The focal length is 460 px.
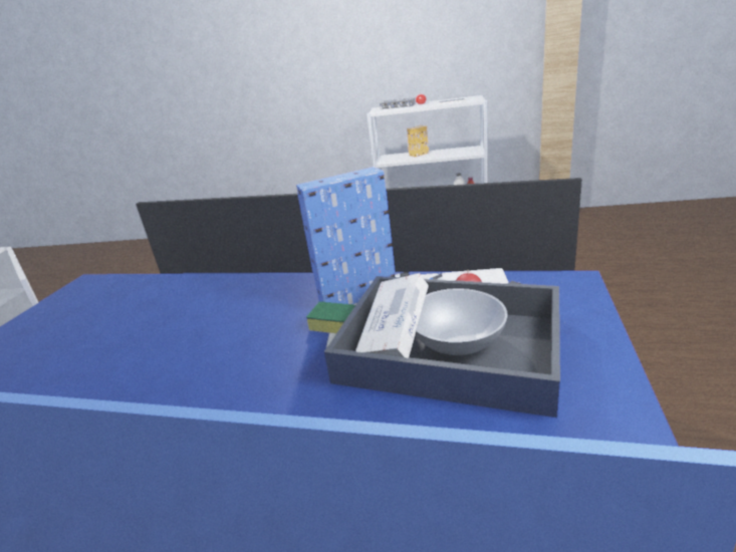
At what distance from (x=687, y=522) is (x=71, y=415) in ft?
2.79

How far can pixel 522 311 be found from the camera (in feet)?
3.28

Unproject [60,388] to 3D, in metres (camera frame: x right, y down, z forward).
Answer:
(-0.650, 0.239, 0.980)

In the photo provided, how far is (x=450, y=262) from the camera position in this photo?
1.60 m

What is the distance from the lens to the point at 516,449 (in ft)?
1.81

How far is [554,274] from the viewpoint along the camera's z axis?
1.16 meters

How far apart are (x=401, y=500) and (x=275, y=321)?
0.58m

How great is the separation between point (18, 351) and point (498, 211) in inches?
54.35

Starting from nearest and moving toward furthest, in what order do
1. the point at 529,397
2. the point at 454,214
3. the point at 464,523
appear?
the point at 464,523, the point at 529,397, the point at 454,214

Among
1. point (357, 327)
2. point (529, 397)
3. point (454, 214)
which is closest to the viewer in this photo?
point (529, 397)

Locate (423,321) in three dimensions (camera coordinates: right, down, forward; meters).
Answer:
(0.117, 0.096, 0.983)

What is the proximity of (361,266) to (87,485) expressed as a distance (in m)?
0.68

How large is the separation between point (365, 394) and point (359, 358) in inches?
2.82

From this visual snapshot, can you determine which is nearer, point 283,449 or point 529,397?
point 283,449

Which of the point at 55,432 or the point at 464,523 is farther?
the point at 55,432

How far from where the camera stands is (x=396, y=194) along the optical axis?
1527 mm

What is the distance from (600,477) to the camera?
542mm

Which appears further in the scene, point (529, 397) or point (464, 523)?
point (529, 397)

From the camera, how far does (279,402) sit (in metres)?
0.86

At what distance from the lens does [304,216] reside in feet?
3.40

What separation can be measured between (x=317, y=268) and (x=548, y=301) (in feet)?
1.66

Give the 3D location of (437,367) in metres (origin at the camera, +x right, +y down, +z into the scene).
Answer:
(0.117, 0.153, 0.782)

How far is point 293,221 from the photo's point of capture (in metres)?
1.66
